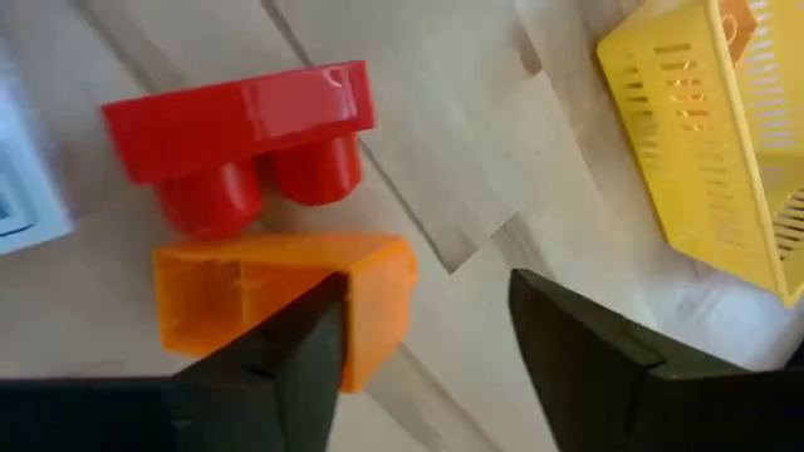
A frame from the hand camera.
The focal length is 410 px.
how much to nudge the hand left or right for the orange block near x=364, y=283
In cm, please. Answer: 1.9 left
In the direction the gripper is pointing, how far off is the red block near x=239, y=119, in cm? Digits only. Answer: 0.6
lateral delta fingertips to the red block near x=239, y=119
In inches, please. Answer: 1.9 left
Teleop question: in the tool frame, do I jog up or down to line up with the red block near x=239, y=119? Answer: up
